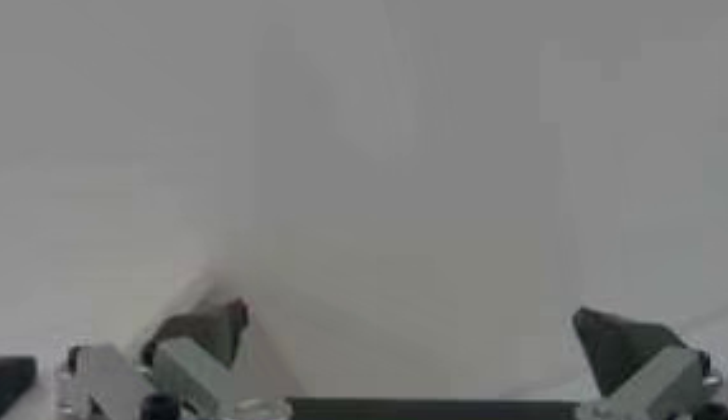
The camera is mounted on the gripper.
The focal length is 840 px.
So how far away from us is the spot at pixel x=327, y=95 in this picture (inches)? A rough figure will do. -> 26
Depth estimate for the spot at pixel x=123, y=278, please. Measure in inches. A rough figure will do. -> 29
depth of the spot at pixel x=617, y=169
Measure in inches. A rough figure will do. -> 25
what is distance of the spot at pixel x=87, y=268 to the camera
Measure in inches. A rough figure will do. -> 29
